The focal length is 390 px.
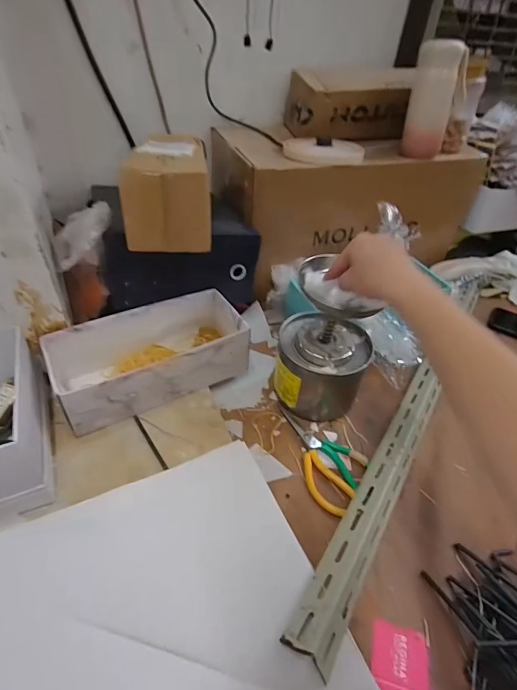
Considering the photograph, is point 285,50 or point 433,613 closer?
point 433,613

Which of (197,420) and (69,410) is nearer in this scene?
(69,410)

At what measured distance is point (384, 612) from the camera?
0.42 m

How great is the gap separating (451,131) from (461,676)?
84.9 cm

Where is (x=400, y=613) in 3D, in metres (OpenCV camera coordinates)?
(0.155, 0.292, 0.424)

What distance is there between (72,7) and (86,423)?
0.62 meters

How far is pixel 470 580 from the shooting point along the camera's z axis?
0.46 m

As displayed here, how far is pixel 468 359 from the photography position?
0.32 meters

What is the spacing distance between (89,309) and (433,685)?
64.7cm

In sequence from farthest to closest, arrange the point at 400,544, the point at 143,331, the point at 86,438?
the point at 143,331 > the point at 86,438 > the point at 400,544

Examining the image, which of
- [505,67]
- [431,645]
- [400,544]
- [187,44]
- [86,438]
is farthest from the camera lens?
[505,67]

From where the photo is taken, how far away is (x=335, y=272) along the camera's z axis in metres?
0.48

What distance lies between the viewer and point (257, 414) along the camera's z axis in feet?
1.99

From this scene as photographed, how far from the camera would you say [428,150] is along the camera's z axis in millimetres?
736

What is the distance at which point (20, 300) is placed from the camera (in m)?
0.51

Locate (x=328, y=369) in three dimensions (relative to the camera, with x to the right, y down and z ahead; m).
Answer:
(0.098, 0.034, 0.544)

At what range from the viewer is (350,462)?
1.823ft

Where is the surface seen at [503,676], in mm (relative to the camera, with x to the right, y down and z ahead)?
(242, 326, 383)

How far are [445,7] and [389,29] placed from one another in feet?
0.59

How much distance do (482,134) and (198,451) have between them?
0.85 metres

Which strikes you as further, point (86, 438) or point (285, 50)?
point (285, 50)

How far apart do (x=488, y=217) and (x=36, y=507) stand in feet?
3.26

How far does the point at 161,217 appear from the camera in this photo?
18.85 inches
